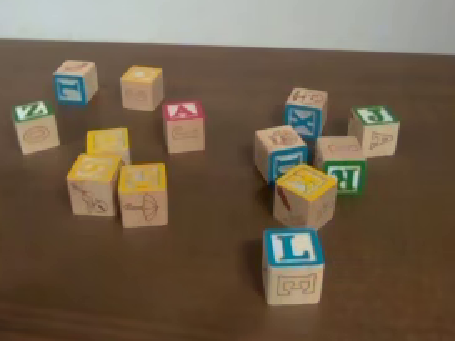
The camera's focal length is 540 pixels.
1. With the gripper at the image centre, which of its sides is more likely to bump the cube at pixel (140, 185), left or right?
left
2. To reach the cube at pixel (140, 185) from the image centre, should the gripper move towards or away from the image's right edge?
away from
